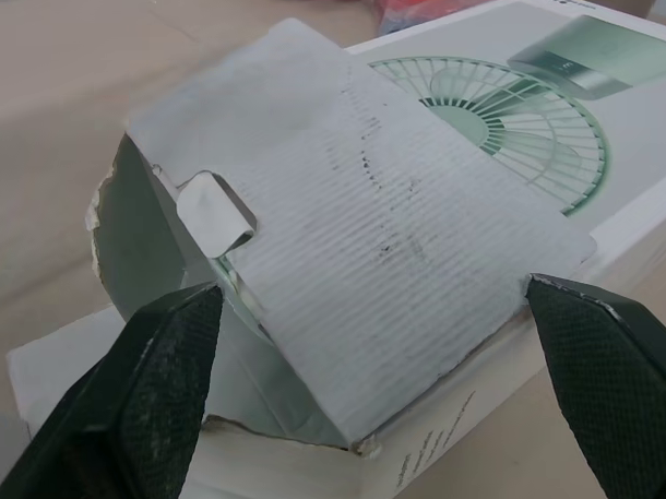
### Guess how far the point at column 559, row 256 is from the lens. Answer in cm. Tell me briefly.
10.9 cm.

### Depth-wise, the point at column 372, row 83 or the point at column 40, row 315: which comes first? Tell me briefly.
Looks like the point at column 372, row 83.

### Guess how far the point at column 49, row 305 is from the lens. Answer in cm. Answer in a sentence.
The depth is 20.9 cm.

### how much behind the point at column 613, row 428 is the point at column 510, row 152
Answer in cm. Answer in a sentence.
The gap is 7.6 cm.

